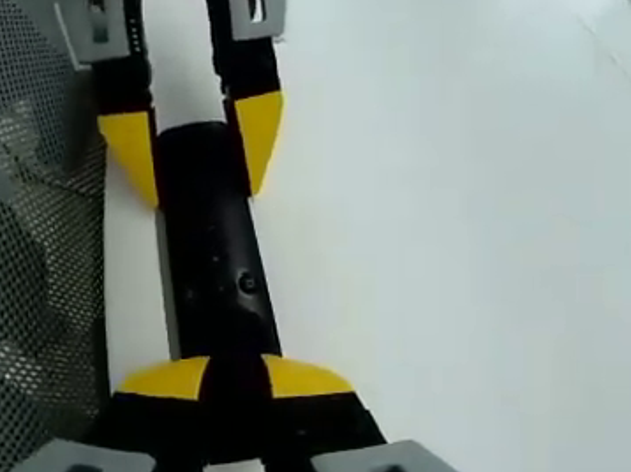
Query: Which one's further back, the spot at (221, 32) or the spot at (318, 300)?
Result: the spot at (318, 300)
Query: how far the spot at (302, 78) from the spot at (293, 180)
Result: 7.7 cm
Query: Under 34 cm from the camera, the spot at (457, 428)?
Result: yes
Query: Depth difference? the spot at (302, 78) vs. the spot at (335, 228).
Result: 3.8 cm
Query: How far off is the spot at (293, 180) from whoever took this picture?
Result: 18.6 cm
